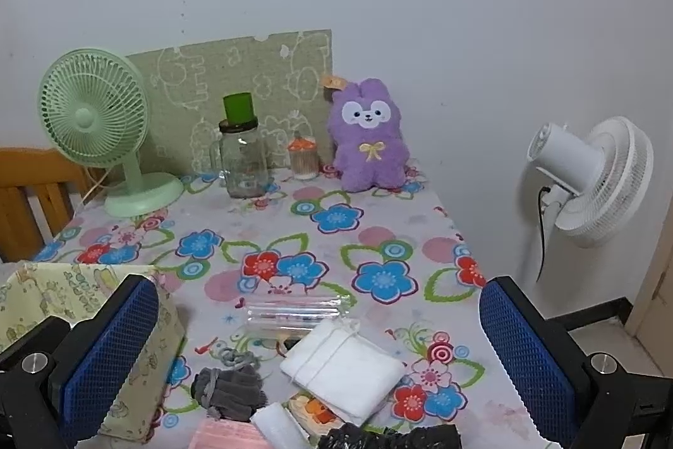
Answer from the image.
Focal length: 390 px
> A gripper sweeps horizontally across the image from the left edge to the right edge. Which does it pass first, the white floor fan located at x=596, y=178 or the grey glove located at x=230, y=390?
The grey glove
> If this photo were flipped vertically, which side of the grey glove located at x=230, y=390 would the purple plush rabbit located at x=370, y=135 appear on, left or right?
Right
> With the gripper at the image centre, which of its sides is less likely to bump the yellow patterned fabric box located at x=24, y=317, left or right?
Right
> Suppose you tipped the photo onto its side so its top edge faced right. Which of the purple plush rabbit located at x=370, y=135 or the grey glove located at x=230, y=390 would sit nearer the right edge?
The purple plush rabbit
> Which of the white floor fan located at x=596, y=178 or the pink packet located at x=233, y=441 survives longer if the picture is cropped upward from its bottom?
The white floor fan
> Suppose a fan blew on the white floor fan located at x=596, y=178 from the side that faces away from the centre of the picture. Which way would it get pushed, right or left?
Left
